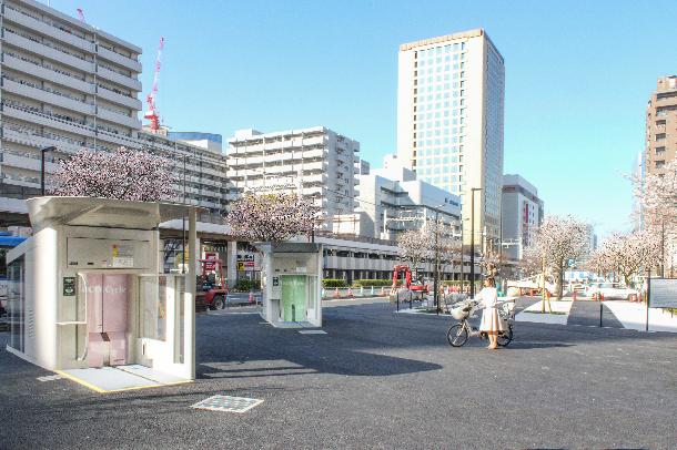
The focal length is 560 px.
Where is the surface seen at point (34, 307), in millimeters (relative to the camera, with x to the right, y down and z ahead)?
(-6075, 1655, 11234)

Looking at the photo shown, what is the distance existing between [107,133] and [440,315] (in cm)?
6431

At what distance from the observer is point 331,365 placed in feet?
39.5

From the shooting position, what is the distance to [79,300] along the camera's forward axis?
10.9 metres

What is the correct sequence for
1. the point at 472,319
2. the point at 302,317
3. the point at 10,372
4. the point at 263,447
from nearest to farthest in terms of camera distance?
the point at 263,447, the point at 10,372, the point at 302,317, the point at 472,319

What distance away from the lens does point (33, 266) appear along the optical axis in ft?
37.0

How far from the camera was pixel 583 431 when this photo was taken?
287 inches

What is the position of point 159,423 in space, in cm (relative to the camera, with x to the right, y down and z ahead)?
(-233, 259, 730)

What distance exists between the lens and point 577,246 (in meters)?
52.6

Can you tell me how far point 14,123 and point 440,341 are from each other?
6538cm

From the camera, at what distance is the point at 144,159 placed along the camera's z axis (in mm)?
38156

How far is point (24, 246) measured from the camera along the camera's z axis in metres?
11.7

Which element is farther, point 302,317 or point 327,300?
point 327,300

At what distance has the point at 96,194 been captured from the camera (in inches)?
1407

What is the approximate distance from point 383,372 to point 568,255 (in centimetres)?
4342

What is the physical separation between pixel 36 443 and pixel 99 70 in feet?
264

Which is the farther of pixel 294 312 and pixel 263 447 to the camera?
pixel 294 312

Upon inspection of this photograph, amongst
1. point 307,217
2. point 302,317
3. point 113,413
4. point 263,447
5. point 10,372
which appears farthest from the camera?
point 307,217

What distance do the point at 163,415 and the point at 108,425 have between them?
76 cm

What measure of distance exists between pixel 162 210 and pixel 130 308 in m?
2.51

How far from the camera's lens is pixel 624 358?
46.1ft

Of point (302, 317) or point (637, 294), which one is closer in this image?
point (302, 317)

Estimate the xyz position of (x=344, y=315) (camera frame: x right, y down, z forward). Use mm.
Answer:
(297, 4403, 27328)
